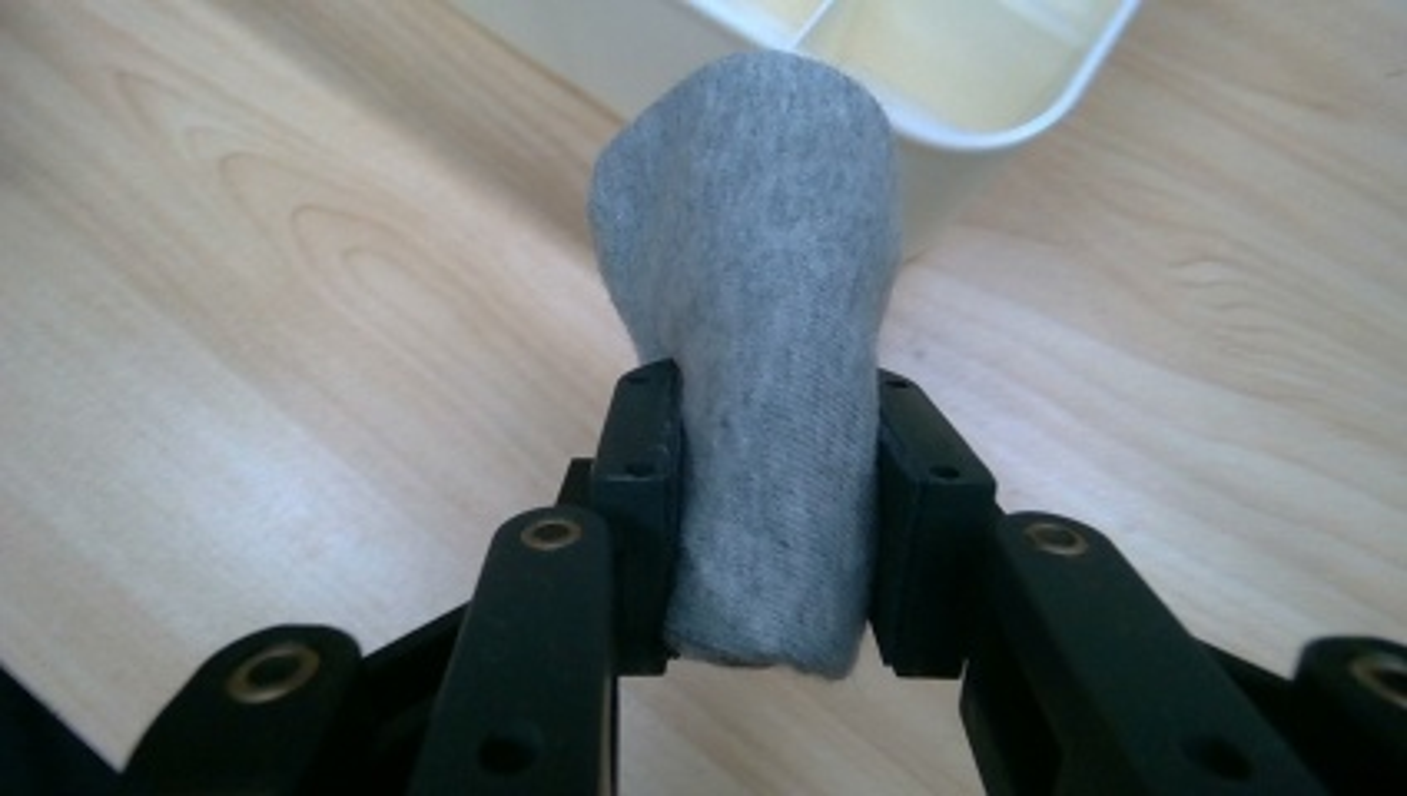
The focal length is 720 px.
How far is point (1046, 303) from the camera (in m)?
0.210
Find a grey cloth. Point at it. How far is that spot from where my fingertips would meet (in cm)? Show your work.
Where the fingertips would meet: pixel (758, 453), depth ≈ 11.2 cm
Grey cloth: pixel (744, 203), depth ≈ 8.2 cm
Ahead = object depth - fingertip depth = 8.2 - 11.2 = -3.0 cm
Right of the fingertips ≈ -0.4 cm
Down from the fingertips ≈ -3.1 cm
Distance = √(ahead² + right² + down²) = √((-3.0)² + (-0.4)² + (-3.1)²) = 4.3 cm
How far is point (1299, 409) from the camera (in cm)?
20.4
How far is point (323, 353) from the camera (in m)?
0.204
